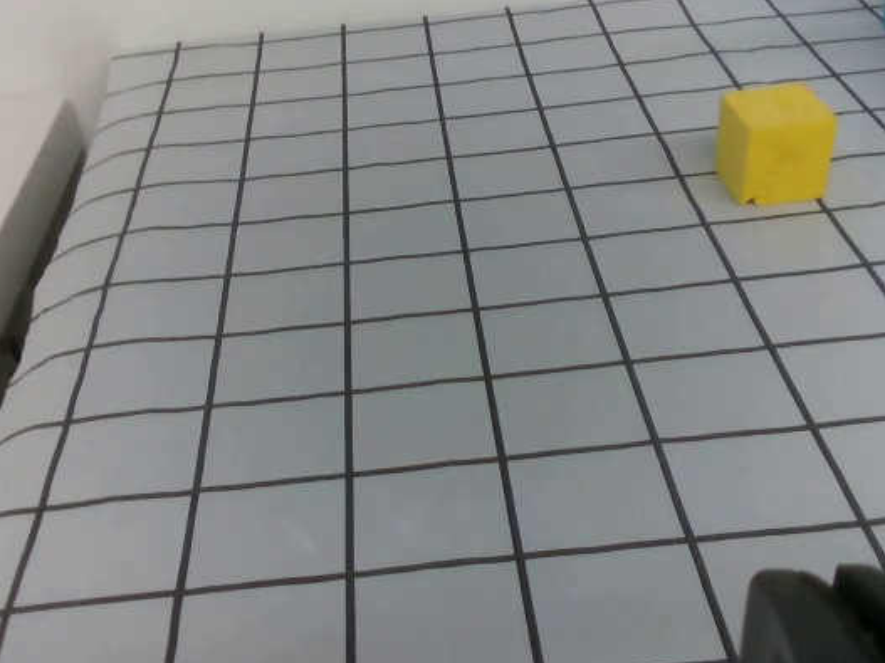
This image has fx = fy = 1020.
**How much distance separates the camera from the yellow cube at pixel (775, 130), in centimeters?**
40.7 cm, roughly.

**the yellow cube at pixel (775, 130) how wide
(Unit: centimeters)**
Around 4.6 cm, I'd say.

